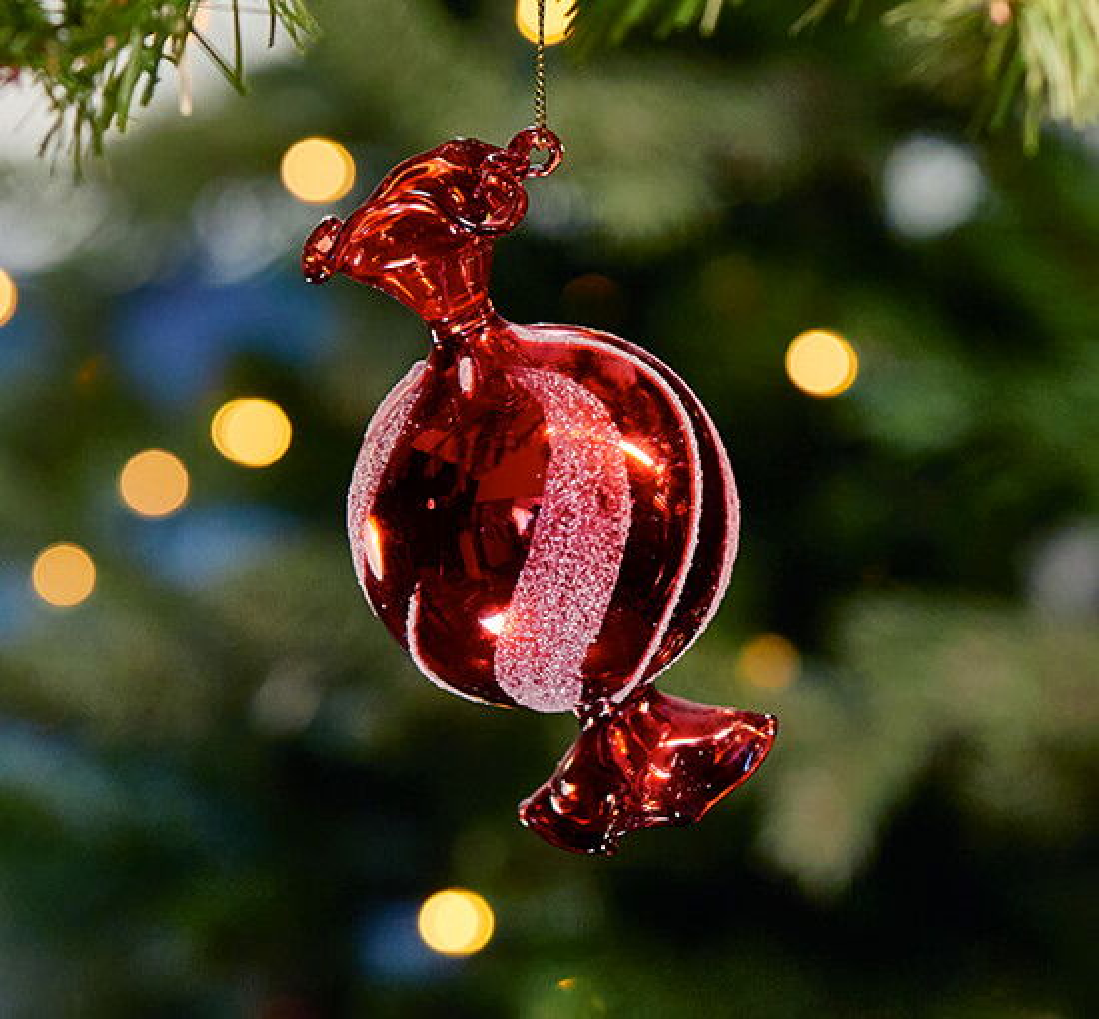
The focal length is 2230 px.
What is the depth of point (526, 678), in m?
0.378
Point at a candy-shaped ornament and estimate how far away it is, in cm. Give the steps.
Location: (542, 506)
Edges: (410, 158), (662, 824)
Span in the image = sqrt((662 - 410)^2 + (824 - 158)^2) = 712 px
Actual span: about 12.0 cm
Depth = focal length * actual span / span in the image = 2230 * 12.0 / 712 = 37.6 cm
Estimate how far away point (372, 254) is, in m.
0.375
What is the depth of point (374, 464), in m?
0.377
